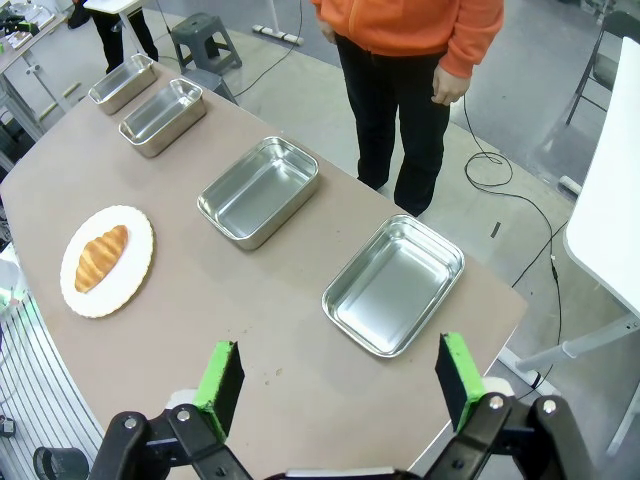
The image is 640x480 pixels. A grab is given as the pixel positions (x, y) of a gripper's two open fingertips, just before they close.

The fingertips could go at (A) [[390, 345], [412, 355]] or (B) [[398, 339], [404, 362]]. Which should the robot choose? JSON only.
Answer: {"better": "B", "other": "off_balance"}

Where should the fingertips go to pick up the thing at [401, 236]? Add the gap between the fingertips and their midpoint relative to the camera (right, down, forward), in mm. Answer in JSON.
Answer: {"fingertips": [[356, 238], [392, 255]], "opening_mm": 59, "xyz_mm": [78, -1, 517]}

